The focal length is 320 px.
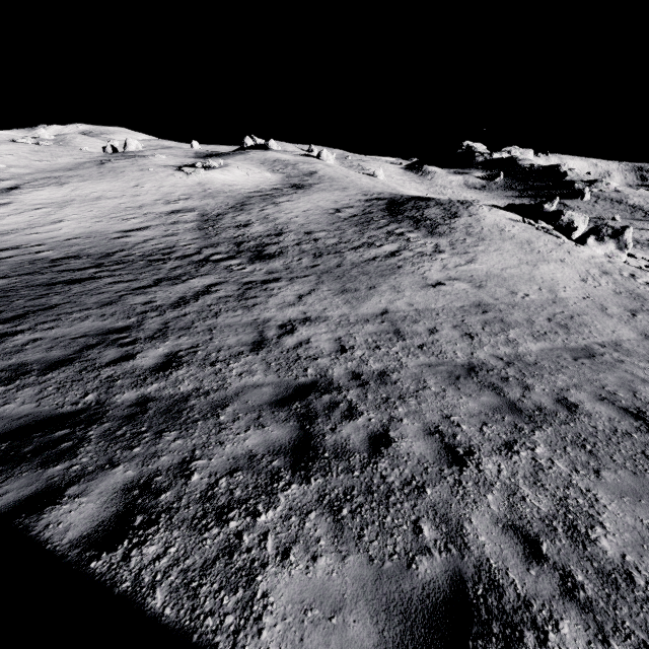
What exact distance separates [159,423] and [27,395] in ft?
9.11

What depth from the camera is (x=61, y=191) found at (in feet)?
94.5

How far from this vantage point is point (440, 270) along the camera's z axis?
1644 centimetres

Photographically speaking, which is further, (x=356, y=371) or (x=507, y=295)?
(x=507, y=295)

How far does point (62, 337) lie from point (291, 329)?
5.77 m

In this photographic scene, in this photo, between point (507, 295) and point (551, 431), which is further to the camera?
point (507, 295)

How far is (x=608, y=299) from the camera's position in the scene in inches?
570

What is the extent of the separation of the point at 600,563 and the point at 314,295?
1035 centimetres

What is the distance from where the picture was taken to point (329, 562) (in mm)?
3031

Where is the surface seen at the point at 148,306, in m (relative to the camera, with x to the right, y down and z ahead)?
(-5.65, -0.57, 10.43)

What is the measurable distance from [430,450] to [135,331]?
792cm

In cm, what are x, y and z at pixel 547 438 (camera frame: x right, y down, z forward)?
(357, 183, 520)

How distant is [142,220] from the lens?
24.4 m

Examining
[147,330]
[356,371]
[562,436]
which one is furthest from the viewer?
[147,330]

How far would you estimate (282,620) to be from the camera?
254 centimetres

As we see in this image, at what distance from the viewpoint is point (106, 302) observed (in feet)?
34.7

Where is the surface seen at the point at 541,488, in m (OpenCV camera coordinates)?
(2.75, 2.08, 4.12)

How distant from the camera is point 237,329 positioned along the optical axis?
9.18 m

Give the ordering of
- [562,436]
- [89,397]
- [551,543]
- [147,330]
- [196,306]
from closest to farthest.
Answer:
[551,543] → [562,436] → [89,397] → [147,330] → [196,306]

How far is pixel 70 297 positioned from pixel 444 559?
12934mm

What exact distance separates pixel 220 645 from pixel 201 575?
0.58 metres

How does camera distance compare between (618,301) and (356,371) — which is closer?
(356,371)

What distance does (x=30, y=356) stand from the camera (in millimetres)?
7098
